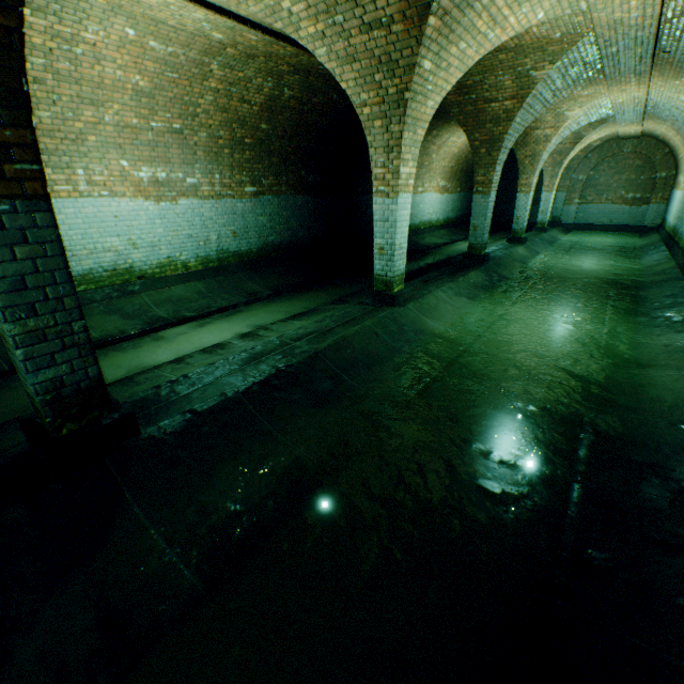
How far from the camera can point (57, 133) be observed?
5711mm

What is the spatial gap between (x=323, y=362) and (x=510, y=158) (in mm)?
22786

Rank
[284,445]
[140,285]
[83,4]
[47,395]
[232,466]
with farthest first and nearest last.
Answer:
[140,285], [83,4], [284,445], [232,466], [47,395]

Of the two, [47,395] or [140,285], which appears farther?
[140,285]

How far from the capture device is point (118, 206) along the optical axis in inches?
266

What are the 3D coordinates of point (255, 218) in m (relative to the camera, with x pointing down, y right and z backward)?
(-3.39, -2.36, -9.38)

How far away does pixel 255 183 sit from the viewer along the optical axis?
29.8ft

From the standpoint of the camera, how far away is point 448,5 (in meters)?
3.93

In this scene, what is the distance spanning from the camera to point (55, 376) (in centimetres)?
246

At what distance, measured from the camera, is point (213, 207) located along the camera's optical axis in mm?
8328

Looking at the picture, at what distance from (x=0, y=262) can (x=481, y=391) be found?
4662 mm

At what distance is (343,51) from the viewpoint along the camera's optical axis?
15.4 ft

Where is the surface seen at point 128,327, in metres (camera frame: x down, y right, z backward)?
(-0.27, -3.96, -6.36)

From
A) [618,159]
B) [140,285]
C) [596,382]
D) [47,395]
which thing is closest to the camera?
[47,395]

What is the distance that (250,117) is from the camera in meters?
8.00

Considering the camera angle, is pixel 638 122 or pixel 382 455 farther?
pixel 638 122

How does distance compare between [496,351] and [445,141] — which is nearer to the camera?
[496,351]

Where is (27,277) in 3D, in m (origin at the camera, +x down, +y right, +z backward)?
(-0.42, -2.03, -2.21)

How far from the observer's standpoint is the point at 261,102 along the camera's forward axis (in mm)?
7836

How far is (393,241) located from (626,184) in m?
20.4

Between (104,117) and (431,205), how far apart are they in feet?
48.7

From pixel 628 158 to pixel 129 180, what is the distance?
23.4 m

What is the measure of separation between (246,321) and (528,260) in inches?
388
